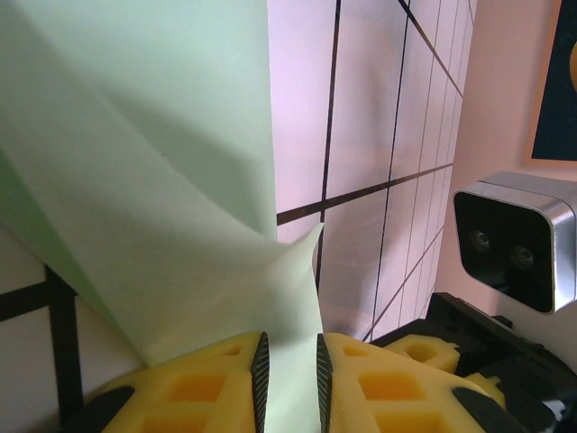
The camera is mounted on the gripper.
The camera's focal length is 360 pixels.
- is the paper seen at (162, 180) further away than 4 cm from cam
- Yep
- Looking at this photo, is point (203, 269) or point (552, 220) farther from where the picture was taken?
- Point (552, 220)
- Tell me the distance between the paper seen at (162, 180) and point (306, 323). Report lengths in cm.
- Around 8.2 cm
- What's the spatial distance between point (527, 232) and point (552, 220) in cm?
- Around 1.0 cm
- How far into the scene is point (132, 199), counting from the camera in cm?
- Around 6.3 cm
